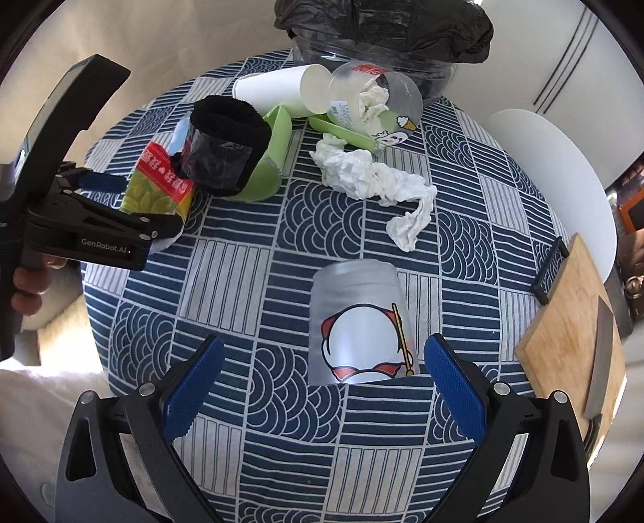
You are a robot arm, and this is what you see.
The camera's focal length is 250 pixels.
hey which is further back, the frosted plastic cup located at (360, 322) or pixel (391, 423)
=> pixel (391, 423)
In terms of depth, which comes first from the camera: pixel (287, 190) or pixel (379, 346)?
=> pixel (379, 346)
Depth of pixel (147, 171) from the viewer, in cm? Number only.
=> 17.6
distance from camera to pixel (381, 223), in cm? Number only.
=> 21.7
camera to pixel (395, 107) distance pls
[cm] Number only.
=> 20.5
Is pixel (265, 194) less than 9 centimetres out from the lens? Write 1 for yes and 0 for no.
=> 0
